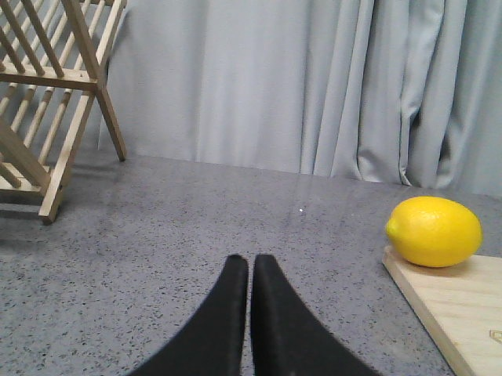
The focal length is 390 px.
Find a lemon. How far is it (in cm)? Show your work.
Pixel: (434, 231)
Edge pixels: (434, 197), (434, 266)
Size in pixels = 266 - 197 = 69 px
True size ≈ 6.3 cm
Depth = focal length × true size / size in pixels = 390 × 6.3 / 69 = 35.6 cm
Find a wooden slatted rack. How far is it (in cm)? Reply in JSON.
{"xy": [32, 68], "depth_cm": 47.2}
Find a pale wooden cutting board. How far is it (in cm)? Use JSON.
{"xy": [456, 301], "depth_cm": 31.2}
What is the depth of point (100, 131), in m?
0.705
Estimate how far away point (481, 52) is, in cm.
65.9
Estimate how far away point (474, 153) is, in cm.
73.1
